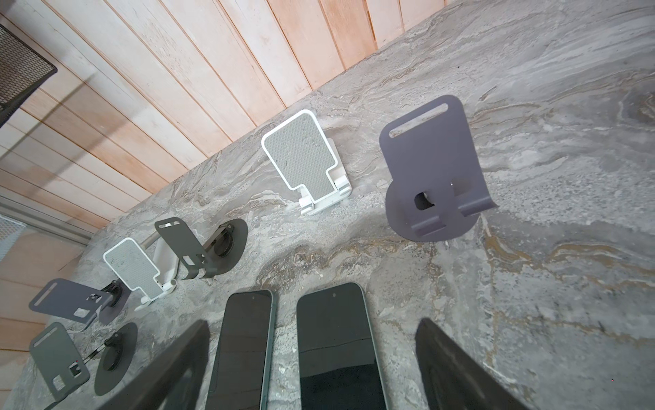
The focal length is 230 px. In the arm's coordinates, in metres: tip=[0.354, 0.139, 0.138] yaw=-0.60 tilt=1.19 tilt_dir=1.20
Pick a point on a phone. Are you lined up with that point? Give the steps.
Phone: at (337, 355)
Going straight down, the gripper lands at: (389, 359)
Error right in the picture ≈ -0.039 m
Error up in the picture ≈ 0.005 m
Picture right, in the arm's axes = (cos(yaw), sin(yaw)) = (cos(-0.60), sin(-0.60)) = (0.825, -0.565)
Picture up, in the arm's axes = (-sin(yaw), cos(yaw)) = (0.565, 0.825)
Move = error right × picture right + error up × picture up = -0.039 × (0.825, -0.565) + 0.005 × (0.565, 0.825) = (-0.029, 0.026) m
Goal = tip + move = (0.354, 0.139) + (-0.029, 0.026) = (0.325, 0.165) m
Distance to move = √((-0.029)² + 0.026²) = 0.039 m
Lined up (within 0.02 m)? 0.039 ≥ 0.02, so no
